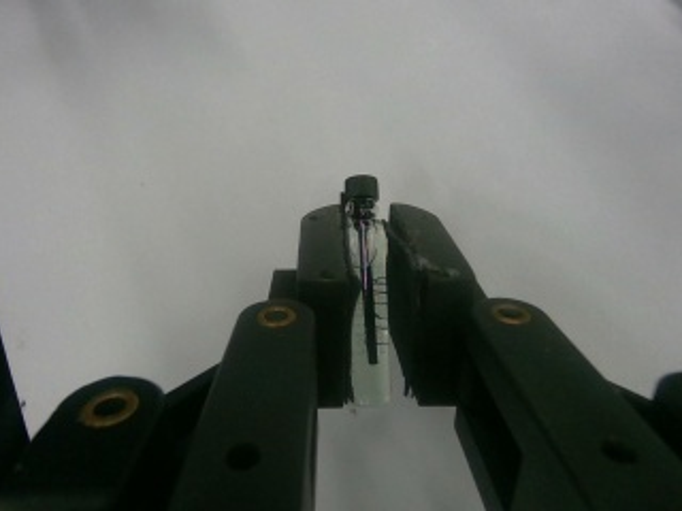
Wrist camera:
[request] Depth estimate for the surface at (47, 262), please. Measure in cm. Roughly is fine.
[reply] Depth: 16 centimeters.
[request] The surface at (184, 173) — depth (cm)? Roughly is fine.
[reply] Roughly 16 centimeters from the viewpoint.
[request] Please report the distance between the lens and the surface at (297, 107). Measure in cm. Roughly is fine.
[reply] It's roughly 15 centimeters from the lens.
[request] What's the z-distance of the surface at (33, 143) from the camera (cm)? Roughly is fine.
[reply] Close to 18 centimeters.
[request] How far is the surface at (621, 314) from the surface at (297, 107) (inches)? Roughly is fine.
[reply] It comes to 4 inches.
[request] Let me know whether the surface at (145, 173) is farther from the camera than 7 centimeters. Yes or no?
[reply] Yes
